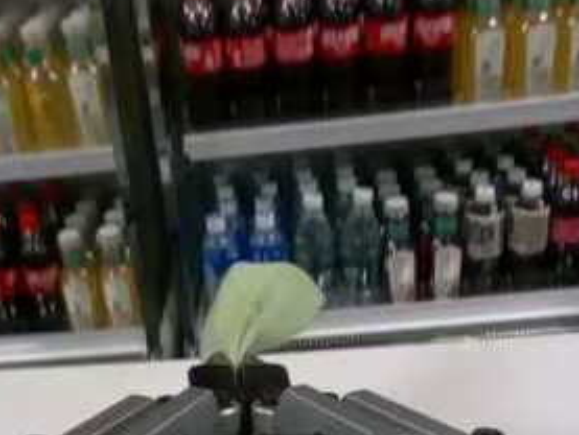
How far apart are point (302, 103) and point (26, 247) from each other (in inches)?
20.76

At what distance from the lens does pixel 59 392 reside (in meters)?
0.388

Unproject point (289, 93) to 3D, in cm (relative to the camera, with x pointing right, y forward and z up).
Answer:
(-0.3, 109.2, 19.7)

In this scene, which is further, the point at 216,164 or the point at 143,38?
the point at 216,164

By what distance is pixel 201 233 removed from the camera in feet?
3.848

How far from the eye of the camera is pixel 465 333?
1.152 meters

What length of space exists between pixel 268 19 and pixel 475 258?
512 mm

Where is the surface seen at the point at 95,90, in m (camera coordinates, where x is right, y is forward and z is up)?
(-0.309, 1.060, 0.200)

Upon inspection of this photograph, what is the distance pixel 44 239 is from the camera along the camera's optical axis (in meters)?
1.144

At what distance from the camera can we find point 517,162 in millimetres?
1268

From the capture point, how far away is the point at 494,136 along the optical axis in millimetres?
1345

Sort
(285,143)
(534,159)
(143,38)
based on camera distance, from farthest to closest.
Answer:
1. (534,159)
2. (285,143)
3. (143,38)

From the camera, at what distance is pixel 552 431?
340 millimetres

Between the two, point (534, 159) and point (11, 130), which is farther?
point (534, 159)

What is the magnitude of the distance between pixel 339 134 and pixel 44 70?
47.7 centimetres

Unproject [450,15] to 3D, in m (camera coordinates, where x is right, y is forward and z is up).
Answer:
(0.238, 1.057, 0.303)

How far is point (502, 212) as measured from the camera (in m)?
1.170

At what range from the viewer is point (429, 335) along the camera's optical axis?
1.150 meters

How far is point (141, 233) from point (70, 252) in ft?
0.595

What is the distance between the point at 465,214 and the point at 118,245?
0.580 metres

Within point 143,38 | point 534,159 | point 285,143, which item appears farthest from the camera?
point 534,159

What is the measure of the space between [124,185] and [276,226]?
0.281 meters

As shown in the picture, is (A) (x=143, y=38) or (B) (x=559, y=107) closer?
(A) (x=143, y=38)
